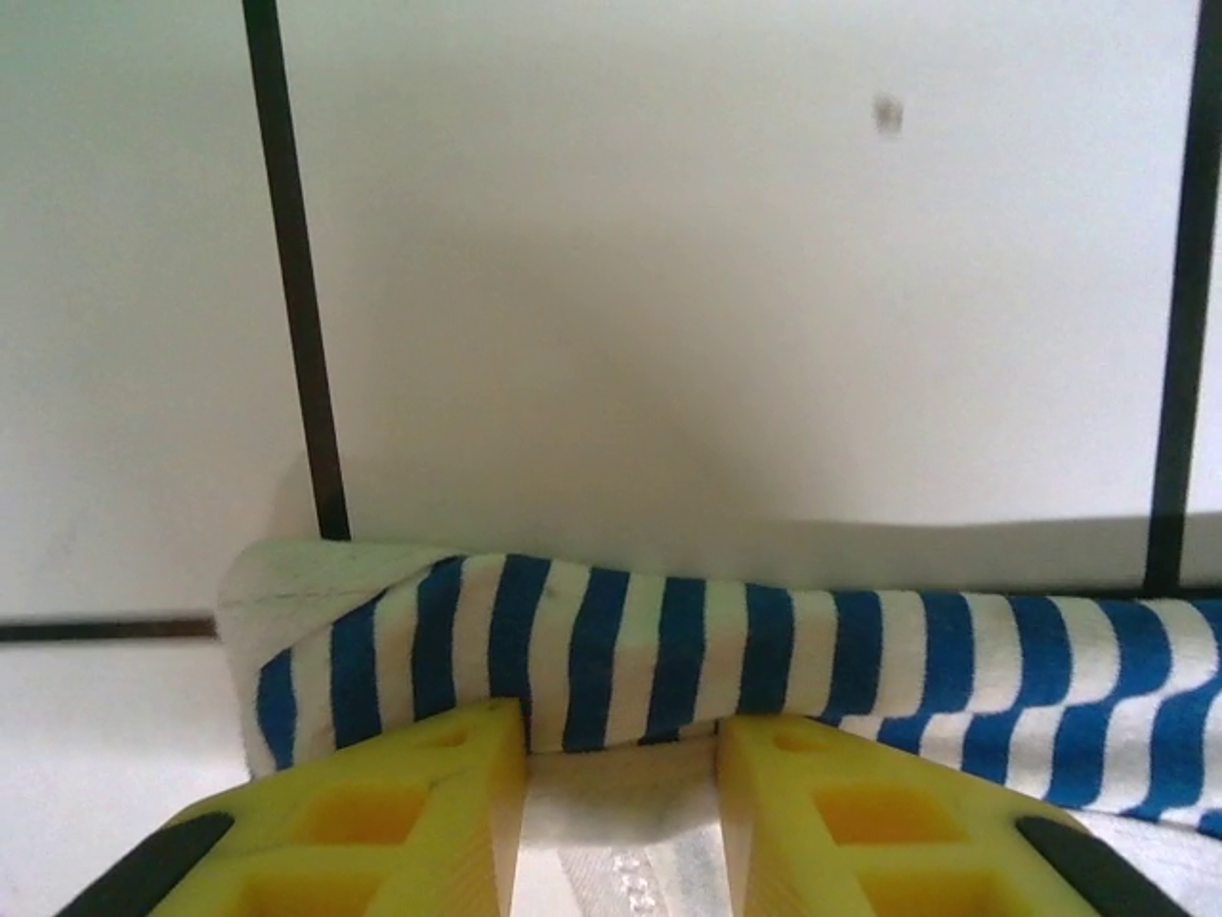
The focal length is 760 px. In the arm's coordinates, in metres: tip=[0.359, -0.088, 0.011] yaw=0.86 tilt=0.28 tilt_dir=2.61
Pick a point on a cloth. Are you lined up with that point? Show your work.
Cloth: pixel (1079, 702)
Going straight down, the gripper lands at: (618, 738)
Gap right in the picture: about 0.053 m
Gap up in the picture: about 0.007 m
Picture right, in the arm's axes = (cos(yaw), sin(yaw)) = (cos(0.86), sin(0.86)) = (0.652, 0.758)
Picture up, in the arm's axes = (-sin(yaw), cos(yaw)) = (-0.758, 0.652)
Move = gap right * picture right + gap up * picture up = 0.053 * (0.652, 0.758) + 0.007 * (-0.758, 0.652) = (0.029, 0.045) m
Target = tip + move = (0.359, -0.088) + (0.029, 0.045) = (0.388, -0.043) m
Length of the move = sqrt(0.029^2 + 0.045^2) = 0.054 m
Lined up (within 0.02 m)? 0.054 >= 0.02, so no
